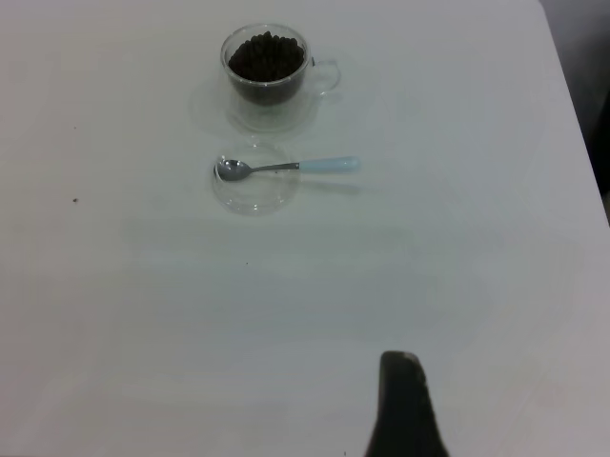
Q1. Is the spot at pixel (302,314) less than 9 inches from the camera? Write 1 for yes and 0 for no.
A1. 0

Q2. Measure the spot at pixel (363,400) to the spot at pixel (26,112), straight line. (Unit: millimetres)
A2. ~469 millimetres

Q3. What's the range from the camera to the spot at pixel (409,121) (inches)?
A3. ~24.3 inches

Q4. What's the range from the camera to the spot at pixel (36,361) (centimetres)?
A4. ~48.6 centimetres

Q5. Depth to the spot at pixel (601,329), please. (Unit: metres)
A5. ~0.489 metres

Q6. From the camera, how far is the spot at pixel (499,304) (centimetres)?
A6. ~50.4 centimetres

